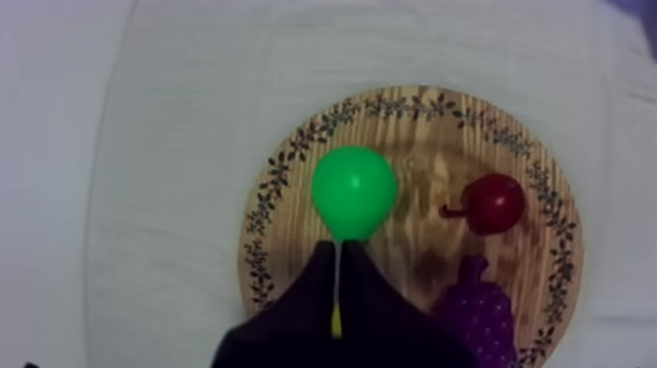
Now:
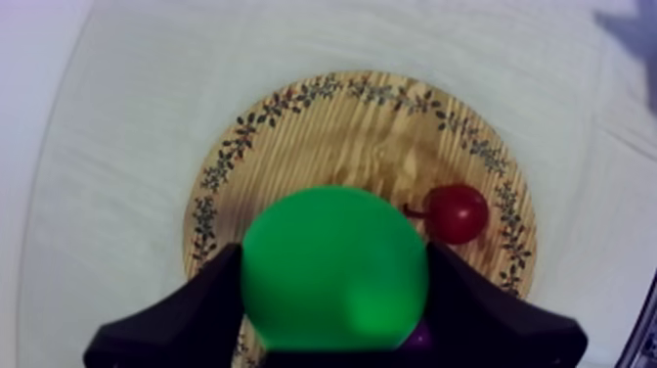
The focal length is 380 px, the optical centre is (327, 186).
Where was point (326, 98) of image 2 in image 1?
[347, 123]
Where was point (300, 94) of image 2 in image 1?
[322, 124]
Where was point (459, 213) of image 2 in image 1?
[496, 202]
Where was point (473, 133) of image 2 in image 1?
[492, 123]
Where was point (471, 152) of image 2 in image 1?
[495, 141]
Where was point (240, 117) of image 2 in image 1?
[270, 159]
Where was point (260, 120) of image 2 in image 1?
[290, 157]
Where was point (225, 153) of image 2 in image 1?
[264, 195]
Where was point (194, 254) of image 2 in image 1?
[254, 298]
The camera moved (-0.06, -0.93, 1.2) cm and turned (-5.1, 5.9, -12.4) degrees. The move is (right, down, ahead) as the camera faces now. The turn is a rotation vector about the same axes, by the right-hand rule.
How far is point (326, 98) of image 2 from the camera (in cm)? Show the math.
In image 1: (347, 123)
Lens distortion: small
With the camera's turn undone = (347, 123) rotated by (5.1, -5.9, 12.4) degrees = (325, 90)
Disparity in y = 90 − 98 = -8 px, too small to triangulate
Depth ≈ 33.1 cm
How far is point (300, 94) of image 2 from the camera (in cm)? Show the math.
In image 1: (322, 124)
Lens distortion: small
With the camera's turn undone = (322, 124) rotated by (5.1, -5.9, 12.4) degrees = (300, 85)
Disparity in y = 85 − 94 = -9 px, too small to triangulate
Depth ≈ 33.1 cm
